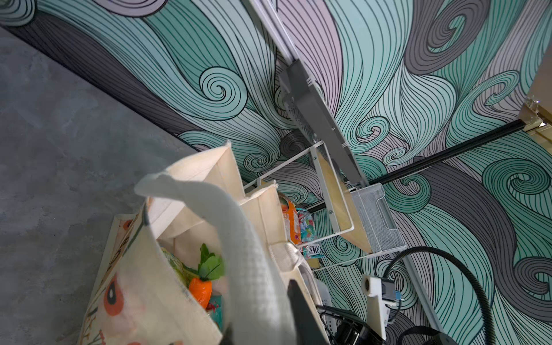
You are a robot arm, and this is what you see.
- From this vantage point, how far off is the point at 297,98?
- 38.6 cm
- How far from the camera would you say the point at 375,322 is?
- 32.1 cm
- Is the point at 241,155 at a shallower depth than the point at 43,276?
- no
